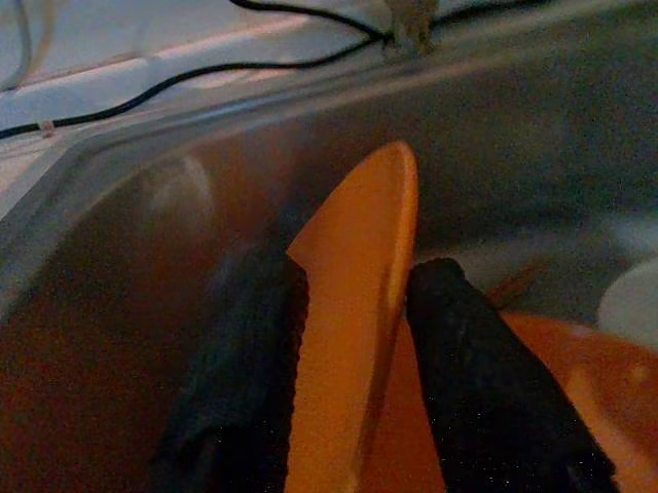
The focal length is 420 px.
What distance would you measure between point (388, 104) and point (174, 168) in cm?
14.7

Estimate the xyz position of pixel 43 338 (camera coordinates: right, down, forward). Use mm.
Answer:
(-119, 41, 172)

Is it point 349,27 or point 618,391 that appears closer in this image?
point 618,391

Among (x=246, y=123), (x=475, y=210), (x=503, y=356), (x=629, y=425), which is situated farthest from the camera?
(x=475, y=210)

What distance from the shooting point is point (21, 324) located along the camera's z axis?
0.166 meters

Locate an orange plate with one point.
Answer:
(355, 309)

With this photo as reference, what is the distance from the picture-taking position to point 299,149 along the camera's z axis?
28.3cm

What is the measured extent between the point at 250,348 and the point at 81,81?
0.346 m

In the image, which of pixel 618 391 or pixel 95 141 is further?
pixel 95 141

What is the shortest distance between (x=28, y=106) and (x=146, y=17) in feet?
0.384

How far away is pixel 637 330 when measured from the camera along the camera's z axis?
0.258 metres

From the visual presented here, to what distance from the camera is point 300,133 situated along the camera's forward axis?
0.278m

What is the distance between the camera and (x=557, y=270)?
1.073ft

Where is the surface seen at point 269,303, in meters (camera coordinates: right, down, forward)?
(-0.010, 0.011, 0.072)

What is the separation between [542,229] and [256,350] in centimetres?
34.0

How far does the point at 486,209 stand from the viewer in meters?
0.337

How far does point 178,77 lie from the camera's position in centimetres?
32.6

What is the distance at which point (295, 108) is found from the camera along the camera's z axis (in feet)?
0.903
